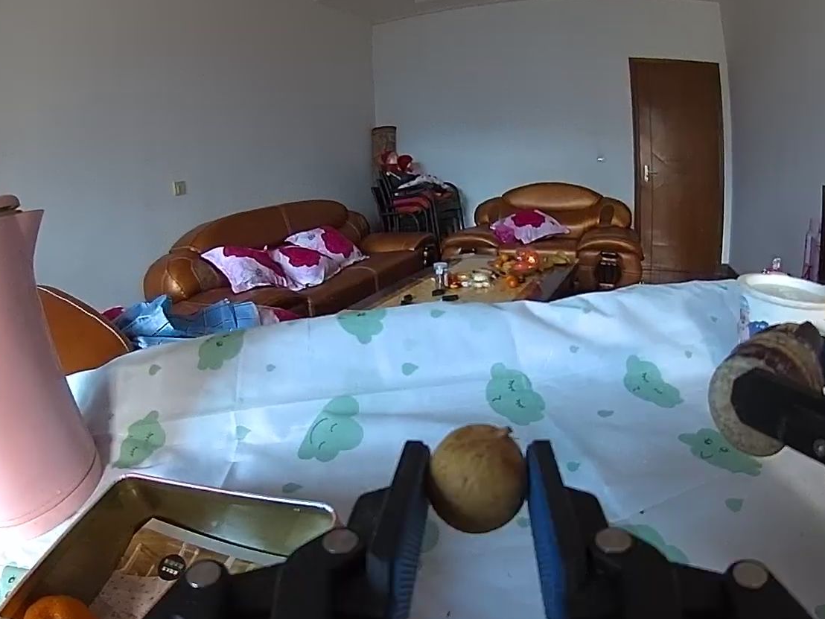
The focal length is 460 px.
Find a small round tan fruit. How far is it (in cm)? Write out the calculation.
Location: (477, 480)
Edges: (427, 479), (527, 479)
Apparent size = 527 - 427 = 100 px
Real size ≈ 2.4 cm
Distance from the camera = focal length · real size / apparent size = 460 · 2.4 / 100 = 11.0 cm
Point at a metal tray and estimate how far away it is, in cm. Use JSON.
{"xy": [208, 494], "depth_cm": 19.3}
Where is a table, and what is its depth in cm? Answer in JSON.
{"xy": [416, 367], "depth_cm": 37.6}
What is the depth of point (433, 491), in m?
0.105
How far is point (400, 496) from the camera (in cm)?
9.3
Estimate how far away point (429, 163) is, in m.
4.308
